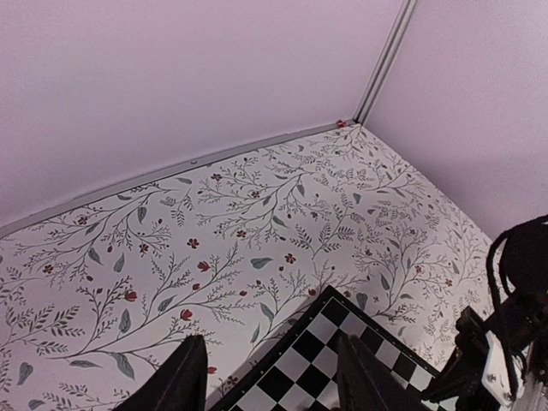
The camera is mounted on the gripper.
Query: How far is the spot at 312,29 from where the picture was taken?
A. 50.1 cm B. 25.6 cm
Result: A. 50.1 cm
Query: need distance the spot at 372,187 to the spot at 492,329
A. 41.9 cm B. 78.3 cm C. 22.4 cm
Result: A. 41.9 cm
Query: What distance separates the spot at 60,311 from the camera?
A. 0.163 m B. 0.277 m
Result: B. 0.277 m
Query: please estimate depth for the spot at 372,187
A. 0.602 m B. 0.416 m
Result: A. 0.602 m
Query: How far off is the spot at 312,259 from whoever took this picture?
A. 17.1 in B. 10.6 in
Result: A. 17.1 in
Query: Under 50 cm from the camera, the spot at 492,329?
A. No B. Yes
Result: B. Yes
